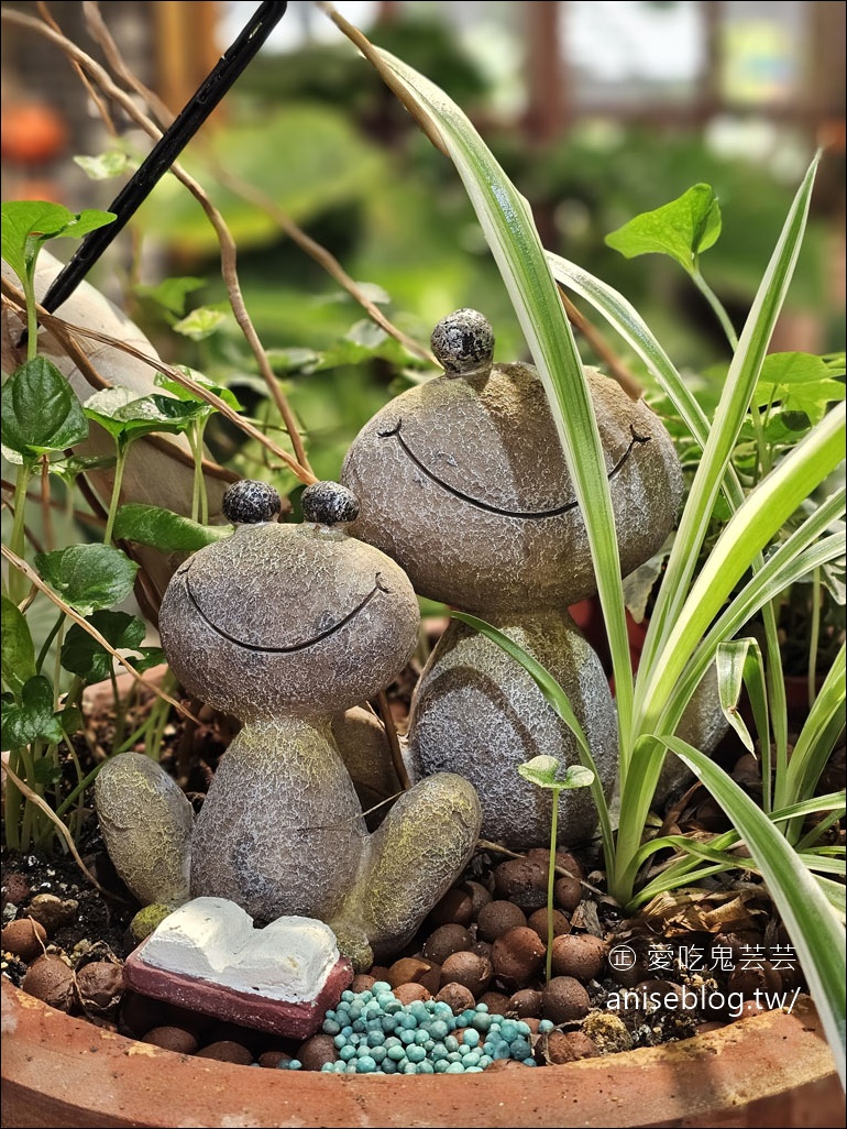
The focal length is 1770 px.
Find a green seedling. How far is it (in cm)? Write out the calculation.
Pixel: (553, 785)
Edges: (549, 982), (556, 757)
Apparent span = √((556 - 549)² + (982 - 757)²) = 225 px
Real span ≈ 5.9 cm
Distance = focal length · real span / apparent span = 1770 · 5.9 / 225 = 46.4 cm
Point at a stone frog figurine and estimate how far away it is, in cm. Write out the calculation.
Pixel: (504, 562)
Edges: (476, 314), (526, 847)
Apparent span = √((526 - 476)² + (847 - 314)²) = 535 px
Real span ≈ 15.7 cm
Distance = focal length · real span / apparent span = 1770 · 15.7 / 535 = 51.9 cm
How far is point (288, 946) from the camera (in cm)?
46.7
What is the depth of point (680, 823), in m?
0.561
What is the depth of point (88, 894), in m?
0.531
